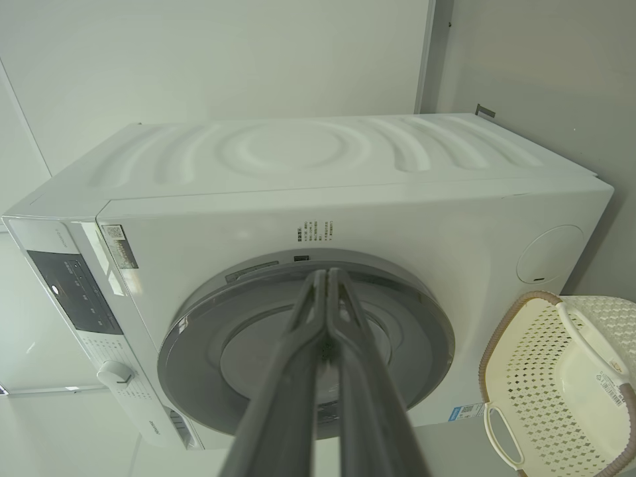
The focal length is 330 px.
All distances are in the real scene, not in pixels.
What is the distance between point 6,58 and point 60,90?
0.11 m

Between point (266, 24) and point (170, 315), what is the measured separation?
0.64 m

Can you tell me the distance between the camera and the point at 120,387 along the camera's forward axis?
44.7 centimetres

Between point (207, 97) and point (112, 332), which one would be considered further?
point (207, 97)

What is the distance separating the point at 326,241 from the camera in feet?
1.16

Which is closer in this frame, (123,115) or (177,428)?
(177,428)

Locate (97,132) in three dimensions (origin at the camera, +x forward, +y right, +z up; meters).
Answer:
(0.765, -0.513, 0.247)

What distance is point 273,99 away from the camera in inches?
31.04

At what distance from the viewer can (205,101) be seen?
0.77 m

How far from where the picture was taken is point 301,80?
0.77 metres

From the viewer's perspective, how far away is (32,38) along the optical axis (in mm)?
667

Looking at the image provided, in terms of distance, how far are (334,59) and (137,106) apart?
46.8cm

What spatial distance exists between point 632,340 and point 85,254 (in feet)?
1.88

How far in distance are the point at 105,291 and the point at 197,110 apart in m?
0.55

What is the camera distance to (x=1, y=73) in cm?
69.2

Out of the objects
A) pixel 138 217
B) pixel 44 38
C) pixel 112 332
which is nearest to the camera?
pixel 138 217

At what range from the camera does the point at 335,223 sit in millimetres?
346

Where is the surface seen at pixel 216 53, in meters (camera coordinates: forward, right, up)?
(0.724, -0.225, 0.411)

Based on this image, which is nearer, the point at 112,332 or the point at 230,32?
the point at 112,332

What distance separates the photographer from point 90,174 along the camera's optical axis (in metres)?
0.41

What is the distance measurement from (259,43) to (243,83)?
0.09 meters

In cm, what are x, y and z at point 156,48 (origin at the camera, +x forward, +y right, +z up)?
(70.3, -34.8, 40.9)

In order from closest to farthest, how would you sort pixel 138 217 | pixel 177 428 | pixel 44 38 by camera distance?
pixel 138 217 < pixel 177 428 < pixel 44 38
